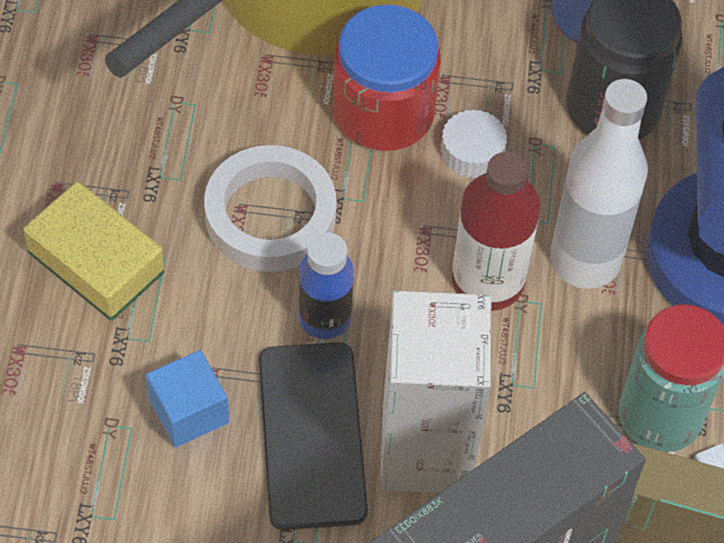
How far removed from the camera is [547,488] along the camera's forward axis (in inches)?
48.15

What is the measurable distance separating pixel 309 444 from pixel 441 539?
36.7 centimetres

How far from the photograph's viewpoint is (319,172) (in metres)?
1.67

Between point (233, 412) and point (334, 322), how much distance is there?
10.7 centimetres

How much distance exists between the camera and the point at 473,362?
4.592ft

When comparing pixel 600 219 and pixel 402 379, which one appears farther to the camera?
pixel 600 219

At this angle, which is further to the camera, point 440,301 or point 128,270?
point 128,270

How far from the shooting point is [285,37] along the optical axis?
1741 millimetres

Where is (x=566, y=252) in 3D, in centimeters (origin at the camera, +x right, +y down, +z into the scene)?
(16.5, -1.5, 161.4)

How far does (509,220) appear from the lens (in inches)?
60.04

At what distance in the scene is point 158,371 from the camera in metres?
1.54

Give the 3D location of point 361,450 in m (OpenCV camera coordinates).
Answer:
(0.000, 0.139, 1.559)

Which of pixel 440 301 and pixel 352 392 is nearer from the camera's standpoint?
pixel 440 301

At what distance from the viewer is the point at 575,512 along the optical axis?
4.004 ft

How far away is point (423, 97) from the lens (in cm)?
165.3

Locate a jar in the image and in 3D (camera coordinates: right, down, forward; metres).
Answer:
(673, 378), at (0.228, 0.078, 1.469)

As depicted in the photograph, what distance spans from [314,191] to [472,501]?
501 millimetres

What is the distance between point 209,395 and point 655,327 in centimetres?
34.1
